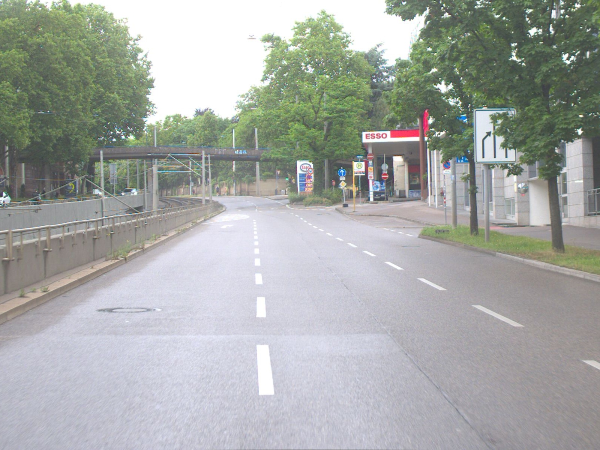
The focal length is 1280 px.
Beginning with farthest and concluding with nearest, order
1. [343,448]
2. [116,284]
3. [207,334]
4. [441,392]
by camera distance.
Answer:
[116,284] → [207,334] → [441,392] → [343,448]

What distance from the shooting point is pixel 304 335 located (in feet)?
46.6

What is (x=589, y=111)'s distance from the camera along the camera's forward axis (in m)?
29.3

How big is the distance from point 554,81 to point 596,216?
776 inches

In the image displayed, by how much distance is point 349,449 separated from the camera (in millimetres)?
7890

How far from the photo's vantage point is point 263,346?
43.0 feet

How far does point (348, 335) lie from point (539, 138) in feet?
60.3

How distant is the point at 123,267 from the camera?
26.7 meters

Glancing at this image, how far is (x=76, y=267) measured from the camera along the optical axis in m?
23.8

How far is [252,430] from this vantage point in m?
8.52

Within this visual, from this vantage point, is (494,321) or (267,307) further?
(267,307)

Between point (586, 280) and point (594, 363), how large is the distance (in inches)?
465

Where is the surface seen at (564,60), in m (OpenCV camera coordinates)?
(5.97, -3.68, 28.93)

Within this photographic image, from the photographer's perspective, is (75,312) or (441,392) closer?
(441,392)

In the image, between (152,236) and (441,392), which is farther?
(152,236)

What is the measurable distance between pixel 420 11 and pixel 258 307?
13662 mm

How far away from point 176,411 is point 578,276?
16.8 meters

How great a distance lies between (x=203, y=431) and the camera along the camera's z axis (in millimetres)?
8306

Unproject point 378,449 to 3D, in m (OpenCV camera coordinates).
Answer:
(0.48, 1.36, 7.86)

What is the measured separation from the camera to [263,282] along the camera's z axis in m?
22.7

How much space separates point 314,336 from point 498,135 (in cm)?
2474

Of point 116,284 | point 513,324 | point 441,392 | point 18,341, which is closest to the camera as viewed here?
point 441,392

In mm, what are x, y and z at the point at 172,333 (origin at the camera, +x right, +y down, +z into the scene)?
(-1416, 1200, 14266)
